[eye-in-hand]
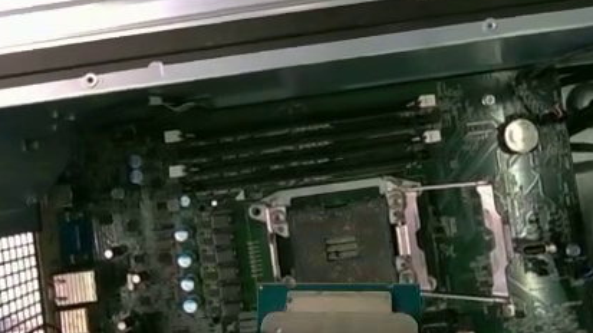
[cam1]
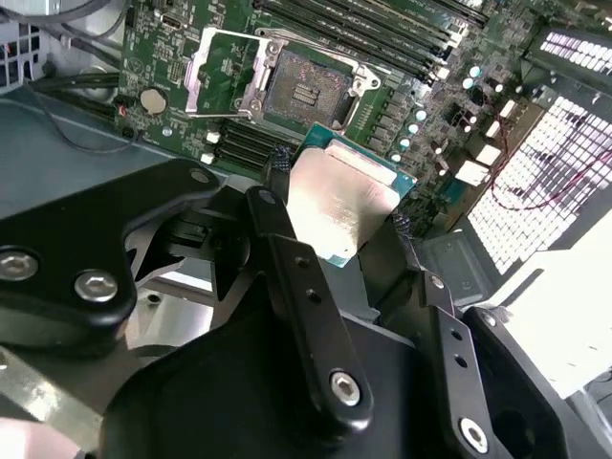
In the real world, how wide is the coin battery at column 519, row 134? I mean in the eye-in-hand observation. 23 millimeters
